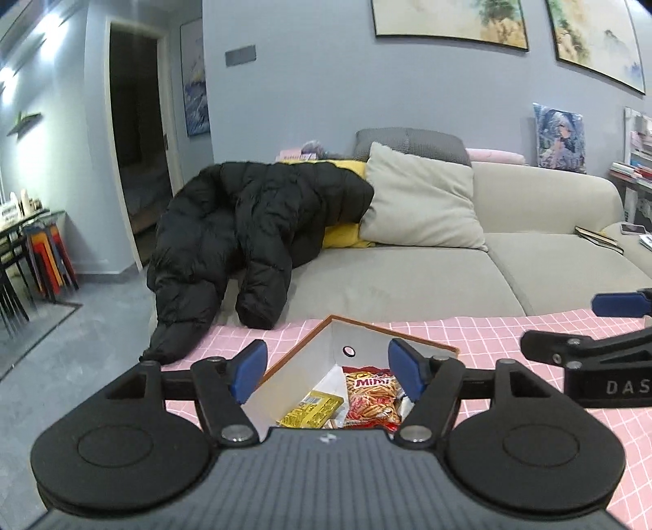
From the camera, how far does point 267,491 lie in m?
0.043

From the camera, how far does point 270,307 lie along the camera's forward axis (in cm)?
65.3

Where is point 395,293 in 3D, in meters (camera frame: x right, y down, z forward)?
(0.169, 0.053, 0.746)

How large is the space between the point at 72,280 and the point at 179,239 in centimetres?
210.2

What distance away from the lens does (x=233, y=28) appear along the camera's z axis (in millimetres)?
1131

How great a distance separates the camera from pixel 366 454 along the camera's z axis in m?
0.054

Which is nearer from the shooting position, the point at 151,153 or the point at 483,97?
the point at 483,97

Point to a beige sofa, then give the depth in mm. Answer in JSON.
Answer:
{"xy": [428, 277], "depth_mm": 796}

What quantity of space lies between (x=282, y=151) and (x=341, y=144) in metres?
0.287

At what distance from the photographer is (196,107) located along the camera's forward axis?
7.310ft

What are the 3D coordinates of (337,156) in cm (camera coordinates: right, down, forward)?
(4.1, -52.0, 129.5)

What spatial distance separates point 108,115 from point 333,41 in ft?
5.493

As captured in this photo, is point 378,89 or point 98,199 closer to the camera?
point 378,89

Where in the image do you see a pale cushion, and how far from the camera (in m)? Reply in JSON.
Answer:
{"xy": [420, 204], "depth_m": 0.977}

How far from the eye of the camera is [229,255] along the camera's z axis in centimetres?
71.4

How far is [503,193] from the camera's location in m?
1.112

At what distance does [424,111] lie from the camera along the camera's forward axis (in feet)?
3.996

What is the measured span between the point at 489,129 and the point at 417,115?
0.365 m

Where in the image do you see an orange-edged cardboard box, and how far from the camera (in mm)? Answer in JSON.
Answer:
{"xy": [359, 338], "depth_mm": 479}

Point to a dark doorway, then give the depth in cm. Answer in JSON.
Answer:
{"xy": [137, 135], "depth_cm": 262.0}

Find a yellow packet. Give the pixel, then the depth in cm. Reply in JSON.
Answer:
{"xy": [312, 410], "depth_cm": 42.1}

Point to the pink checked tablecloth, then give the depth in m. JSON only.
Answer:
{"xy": [509, 338], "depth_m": 0.544}

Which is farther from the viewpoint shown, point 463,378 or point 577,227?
point 577,227
